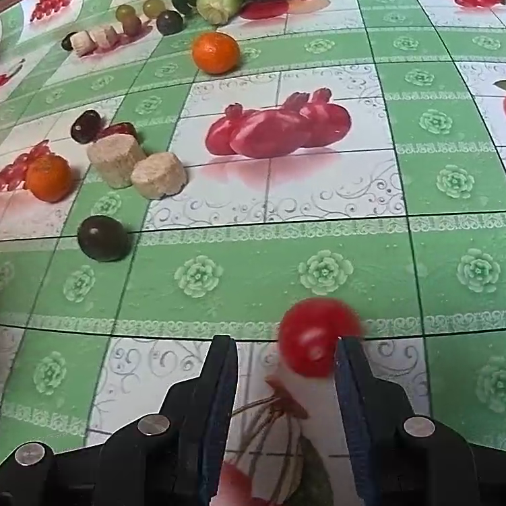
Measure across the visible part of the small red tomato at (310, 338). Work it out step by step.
Physical span: about 3.0 cm
Edges: (289, 368), (340, 300)
Apparent span = sqrt((340 - 289)^2 + (368 - 300)^2) = 85 px
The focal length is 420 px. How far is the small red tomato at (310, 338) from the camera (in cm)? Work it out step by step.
Depth = focal length * physical span / apparent span = 420 * 3.0 / 85 = 14.8 cm
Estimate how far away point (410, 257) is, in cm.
17.4
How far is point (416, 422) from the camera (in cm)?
7.6
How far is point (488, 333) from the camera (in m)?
0.146
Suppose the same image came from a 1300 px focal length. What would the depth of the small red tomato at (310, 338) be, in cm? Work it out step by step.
Depth = focal length * physical span / apparent span = 1300 * 3.0 / 85 = 45.9 cm
